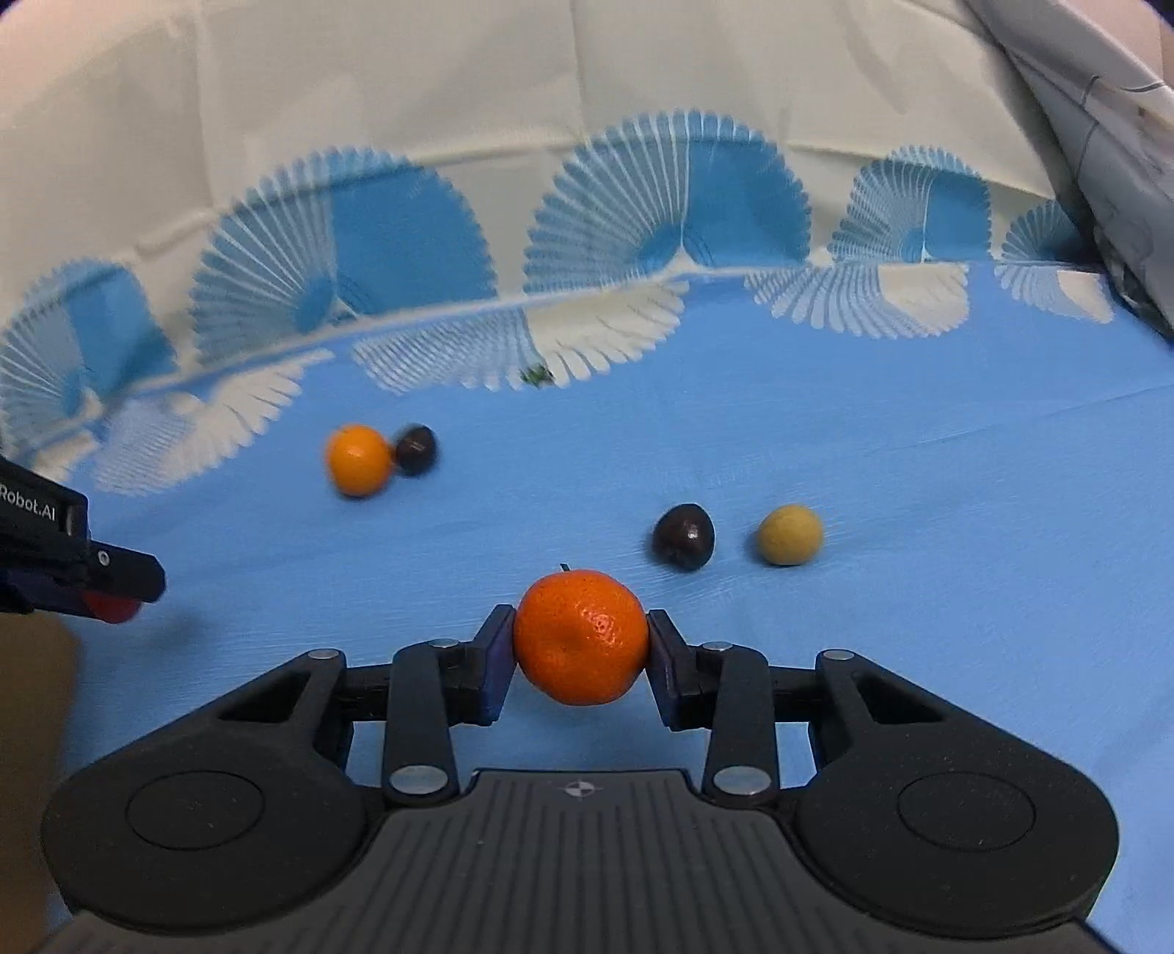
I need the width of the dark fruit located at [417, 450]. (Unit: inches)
1.0in
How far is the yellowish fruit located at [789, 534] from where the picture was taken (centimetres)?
22.0cm
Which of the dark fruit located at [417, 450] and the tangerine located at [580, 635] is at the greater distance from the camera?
The dark fruit
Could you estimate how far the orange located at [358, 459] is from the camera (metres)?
0.276m
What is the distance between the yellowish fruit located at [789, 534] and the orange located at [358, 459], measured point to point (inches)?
8.5in
